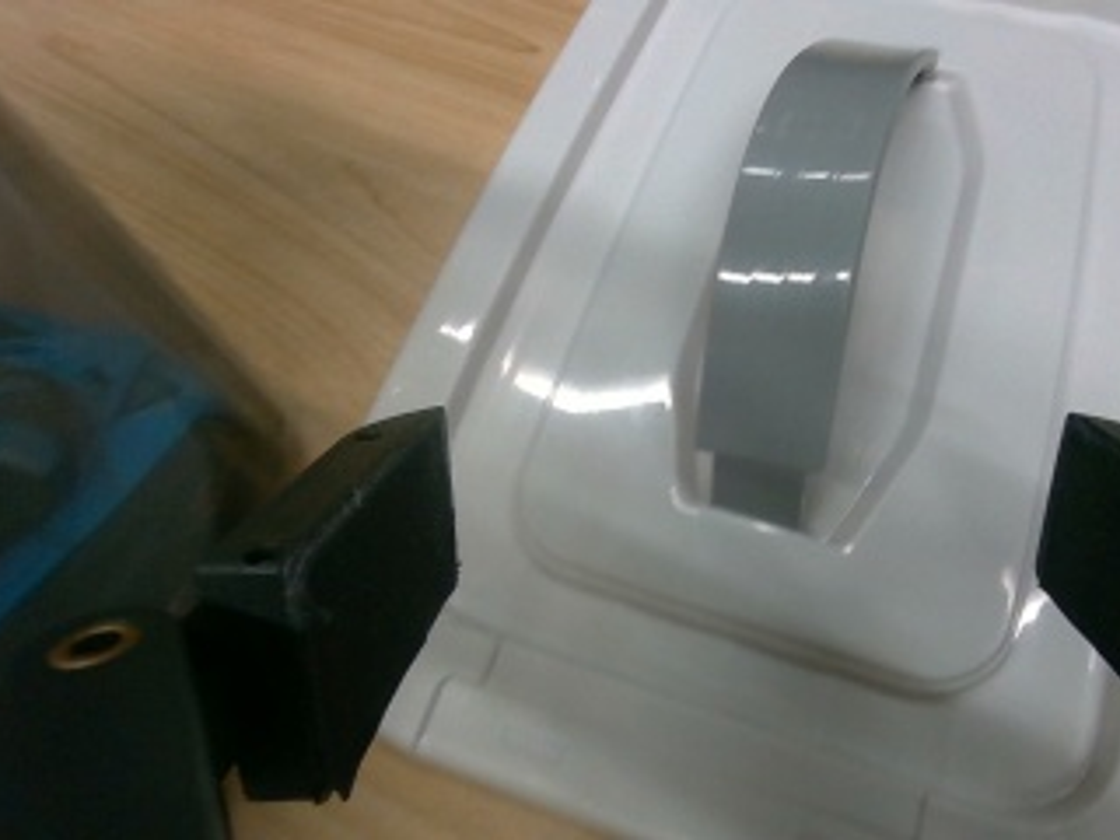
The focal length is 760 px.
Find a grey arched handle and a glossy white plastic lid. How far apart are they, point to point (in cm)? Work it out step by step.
Grey arched handle: at (813, 155), depth ≈ 13.3 cm
Glossy white plastic lid: at (715, 673), depth ≈ 14.5 cm
Offset in the image plane ≈ 9.6 cm
Depth offset = 14.5 - 13.3 = 1.2 cm
Total distance = sqrt(offset in the image plane^2 + depth offset^2) = sqrt(9.6^2 + 1.2^2) = 9.7 cm
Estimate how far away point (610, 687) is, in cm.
14.5
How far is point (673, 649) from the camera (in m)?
0.147
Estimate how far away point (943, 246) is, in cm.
18.0
